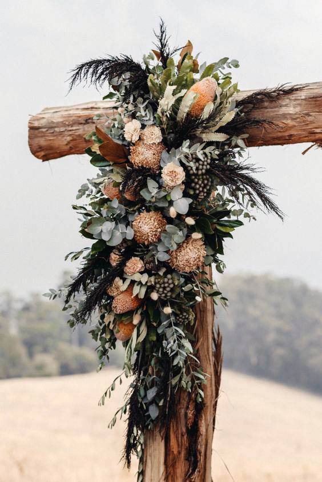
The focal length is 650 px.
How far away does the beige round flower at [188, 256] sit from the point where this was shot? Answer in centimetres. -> Its depth is about 144cm.
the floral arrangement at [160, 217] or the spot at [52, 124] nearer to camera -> The floral arrangement at [160, 217] is closer to the camera.
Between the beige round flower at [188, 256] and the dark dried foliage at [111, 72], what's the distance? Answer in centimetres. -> It comes to 47cm.
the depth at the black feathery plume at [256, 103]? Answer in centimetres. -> Close to 157cm.
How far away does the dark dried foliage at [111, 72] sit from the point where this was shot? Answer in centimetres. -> I'd estimate 153cm.
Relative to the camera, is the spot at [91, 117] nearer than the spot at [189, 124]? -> no
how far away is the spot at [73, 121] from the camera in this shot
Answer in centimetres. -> 178cm.
